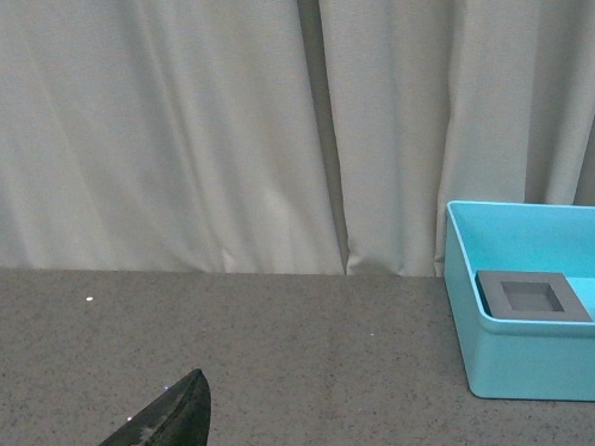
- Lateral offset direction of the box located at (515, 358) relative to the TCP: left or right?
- The box located at (515, 358)? right.
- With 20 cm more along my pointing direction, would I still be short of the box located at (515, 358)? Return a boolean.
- true
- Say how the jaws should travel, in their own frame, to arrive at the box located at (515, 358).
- Move 12.7 cm right, 19.0 cm down and 25.2 cm forward.
